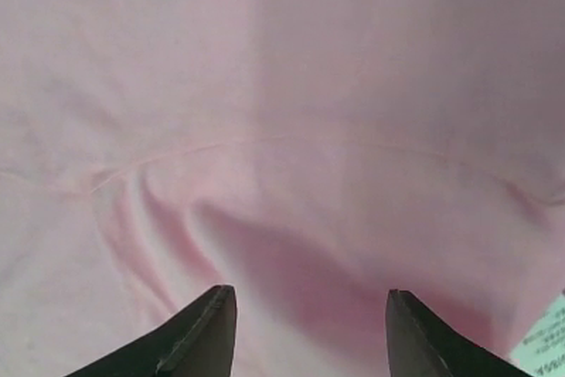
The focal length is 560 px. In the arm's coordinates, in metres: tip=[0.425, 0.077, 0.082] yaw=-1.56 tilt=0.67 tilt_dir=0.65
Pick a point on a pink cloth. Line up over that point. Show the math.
Pink cloth: pixel (439, 102)
Where the gripper would land: (386, 228)
Gap right in the image ≈ 0.017 m
Gap up in the image ≈ 0.047 m
Image right, in the arm's axes = (cos(yaw), sin(yaw)) = (cos(-1.56), sin(-1.56)) = (0.011, -1.000)
Image up, in the arm's axes = (-sin(yaw), cos(yaw)) = (1.000, 0.011)
Move = gap right * image right + gap up * image up = 0.017 * (0.011, -1.000) + 0.047 * (1.000, 0.011) = (0.047, -0.016) m
New position = tip + move = (0.425, 0.077) + (0.047, -0.016) = (0.472, 0.061) m
Length of the move = sqrt(0.047^2 + (-0.016)^2) = 0.050 m
Lined up already (within 0.02 m)? 0.050 >= 0.02, so no
